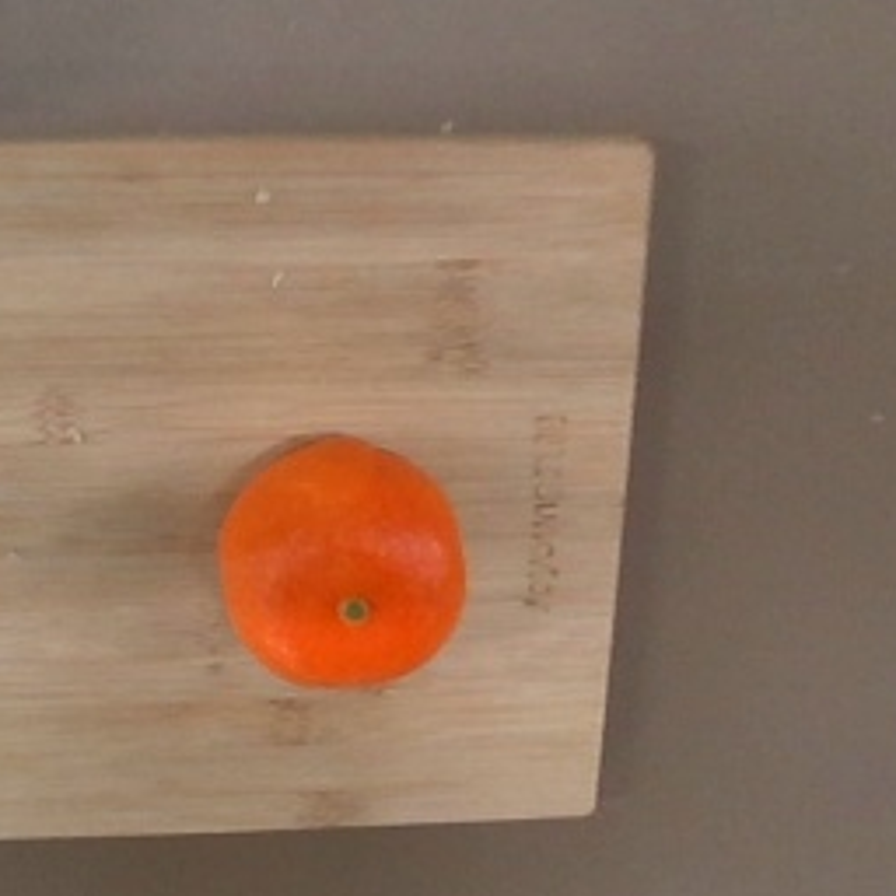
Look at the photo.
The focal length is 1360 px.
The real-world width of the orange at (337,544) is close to 7.1 cm.
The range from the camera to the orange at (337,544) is 38.0 cm.
